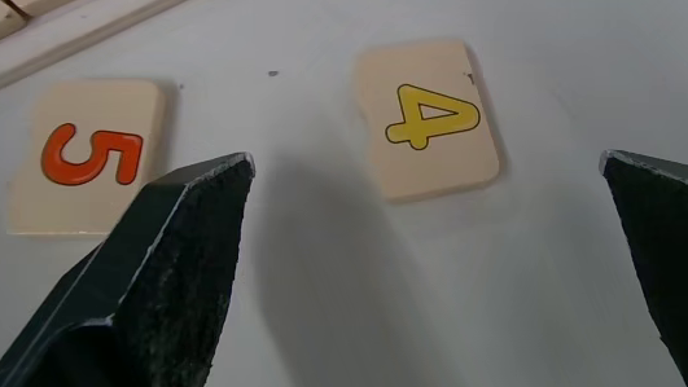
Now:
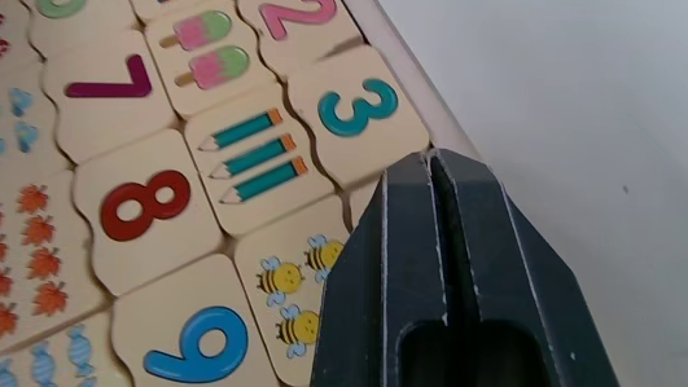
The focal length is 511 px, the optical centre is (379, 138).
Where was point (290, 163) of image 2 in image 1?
out of view
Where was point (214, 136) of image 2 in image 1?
out of view
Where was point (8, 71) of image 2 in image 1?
out of view
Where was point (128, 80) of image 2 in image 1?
out of view
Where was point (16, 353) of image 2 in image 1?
out of view
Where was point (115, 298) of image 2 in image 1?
out of view
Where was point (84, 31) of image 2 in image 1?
out of view
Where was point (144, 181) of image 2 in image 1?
out of view
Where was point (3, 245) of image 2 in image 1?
out of view
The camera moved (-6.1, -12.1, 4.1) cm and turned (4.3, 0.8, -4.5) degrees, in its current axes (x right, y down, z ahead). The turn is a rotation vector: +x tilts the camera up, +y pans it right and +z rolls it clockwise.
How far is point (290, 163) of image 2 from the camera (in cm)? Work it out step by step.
Match in image 1: out of view, so can't triangulate
Depth ≈ 12.6 cm
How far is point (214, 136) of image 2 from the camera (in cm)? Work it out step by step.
Match in image 1: out of view, so can't triangulate
Depth ≈ 12.8 cm
